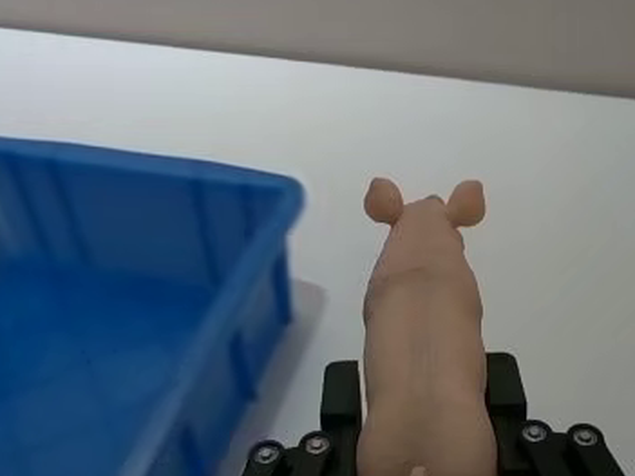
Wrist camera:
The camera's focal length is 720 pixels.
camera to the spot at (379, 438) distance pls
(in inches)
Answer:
5.7
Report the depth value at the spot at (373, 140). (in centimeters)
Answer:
47.0
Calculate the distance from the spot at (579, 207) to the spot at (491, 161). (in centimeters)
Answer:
6.6
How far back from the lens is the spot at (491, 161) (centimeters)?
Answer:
44.5
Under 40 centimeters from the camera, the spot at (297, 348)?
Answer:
Yep.
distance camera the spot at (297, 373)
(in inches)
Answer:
13.1
